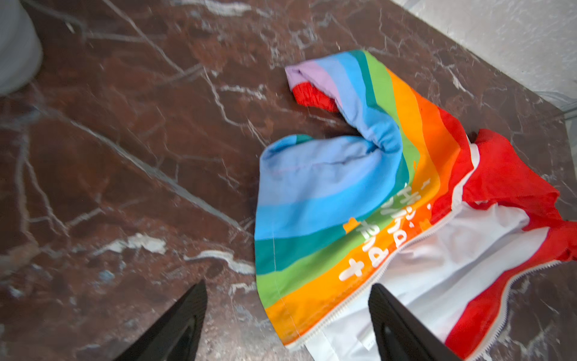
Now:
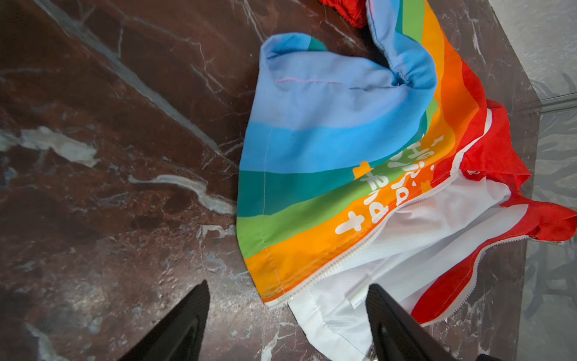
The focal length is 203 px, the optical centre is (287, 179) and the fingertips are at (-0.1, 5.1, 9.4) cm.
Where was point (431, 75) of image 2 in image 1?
[397, 141]
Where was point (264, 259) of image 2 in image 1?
[281, 308]
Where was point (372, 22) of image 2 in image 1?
[343, 111]
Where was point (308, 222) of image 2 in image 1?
[314, 272]
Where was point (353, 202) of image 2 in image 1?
[351, 250]
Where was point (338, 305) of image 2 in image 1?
[352, 346]
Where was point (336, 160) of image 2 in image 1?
[327, 220]
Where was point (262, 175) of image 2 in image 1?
[271, 241]
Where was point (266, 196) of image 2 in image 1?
[276, 257]
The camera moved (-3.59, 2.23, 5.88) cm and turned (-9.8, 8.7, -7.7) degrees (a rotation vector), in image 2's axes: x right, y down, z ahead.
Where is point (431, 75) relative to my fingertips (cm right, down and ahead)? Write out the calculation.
In image 1: (397, 141)
Lens distortion: small
With the camera's turn undone = (397, 141) rotated by (9.8, -8.7, 7.7) degrees = (370, 121)
Parallax in x = 370 − 431 = -61 px
Pixels from centre = 370 − 287 = 83 px
Depth = (focal length × move right − pixels from centre × move ahead) ÷ parallax = (203 × (-3.59) − 83 × 5.88) ÷ (-61) = (-728.77 − 488.04) ÷ (-61) = -1216.81 ÷ (-61) = 19.9 cm
Right of the camera ≈ 14.2 cm
Down from the camera ≈ -9.6 cm
Offset = (right, down, depth) − fingertips = (14.2, -9.6, 19.9) − (-0.1, 5.1, 9.4) = (14.3, -14.7, 10.5) cm
Is that point where the fingertips would close? no
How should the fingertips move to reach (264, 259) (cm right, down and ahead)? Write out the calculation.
In image 1: (281, 308)
Lens distortion: small
With the camera's turn undone = (281, 308) rotated by (9.8, -8.7, 7.7) degrees = (238, 262)
Parallax in x = 238 − 264 = -26 px
Pixels from centre = 238 − 287 = -49 px
Depth = (focal length × move right − pixels from centre × move ahead) ÷ parallax = (203 × (-3.59) − (-49) × 5.88) ÷ (-26) = (-728.77 − (-288.12)) ÷ (-26) = -440.65 ÷ (-26) = 16.9 cm
Right of the camera ≈ -1.9 cm
Down from the camera ≈ 6.2 cm
Offset = (right, down, depth) − fingertips = (-1.9, 6.2, 16.9) − (-0.1, 5.1, 9.4) = (-1.8, 1.1, 7.5) cm
Is that point where the fingertips would close? no
